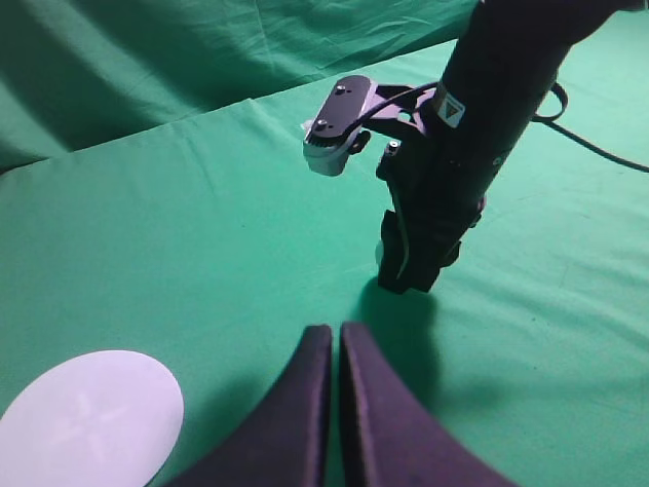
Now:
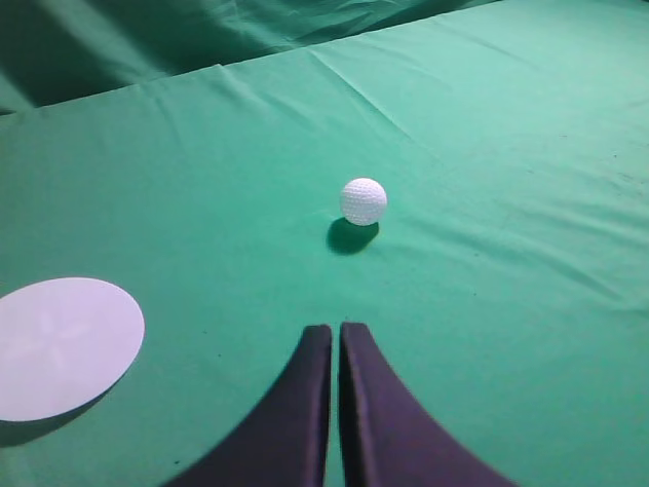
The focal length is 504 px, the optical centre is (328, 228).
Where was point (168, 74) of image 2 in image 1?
[200, 111]
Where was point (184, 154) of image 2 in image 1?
[218, 202]
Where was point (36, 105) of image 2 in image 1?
[70, 149]
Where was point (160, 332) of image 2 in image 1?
[200, 412]
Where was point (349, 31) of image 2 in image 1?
[381, 55]
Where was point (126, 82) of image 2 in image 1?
[158, 122]
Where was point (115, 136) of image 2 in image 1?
[148, 182]
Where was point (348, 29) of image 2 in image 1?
[380, 53]
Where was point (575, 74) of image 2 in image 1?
[627, 98]
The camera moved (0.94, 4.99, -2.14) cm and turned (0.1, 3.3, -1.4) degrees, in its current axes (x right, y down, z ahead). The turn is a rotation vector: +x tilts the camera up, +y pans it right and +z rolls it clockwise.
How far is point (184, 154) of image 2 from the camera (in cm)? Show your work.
In image 1: (218, 202)
Lens distortion: small
Corrected for the turn = (218, 202) rotated by (-0.1, -3.3, 1.4) degrees = (188, 199)
Disparity in y = 199 - 154 = 45 px
Pixels from centre = 199 - 228 = -29 px
Depth = (focal length × move down - pixels from centre × move ahead) / disparity = (504 × 4.99 - (-29) × (-2.14)) / 45 = (2514.96 - 62.06) / 45 = 2452.9 / 45 = 54.5 cm
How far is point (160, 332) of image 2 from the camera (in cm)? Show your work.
In image 1: (200, 412)
Lens distortion: small
Corrected for the turn = (200, 412) rotated by (-0.1, -3.3, 1.4) degrees = (164, 413)
Disparity in y = 413 - 332 = 81 px
Pixels from centre = 413 - 228 = 185 px
Depth = (focal length × move down - pixels from centre × move ahead) / disparity = (504 × 4.99 - 185 × (-2.14)) / 81 = (2514.96 - (-395.9)) / 81 = 2910.86 / 81 = 35.9 cm
